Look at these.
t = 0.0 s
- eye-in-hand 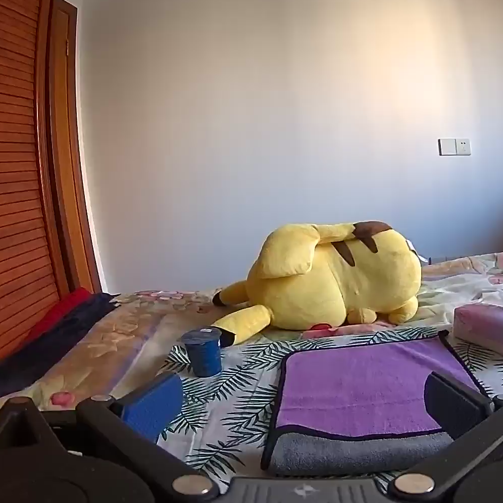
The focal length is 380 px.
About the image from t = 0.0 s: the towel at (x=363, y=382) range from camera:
53 cm.
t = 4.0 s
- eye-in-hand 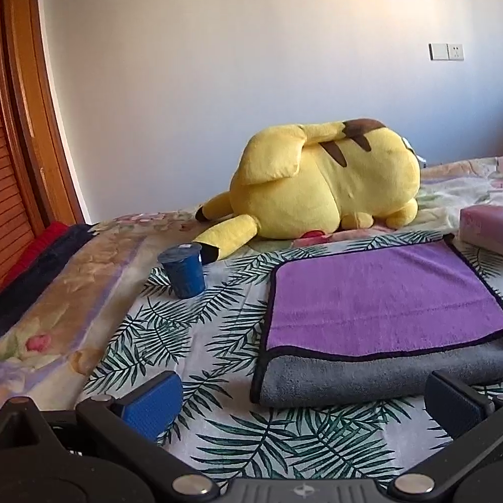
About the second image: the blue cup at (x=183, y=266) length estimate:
8 cm.
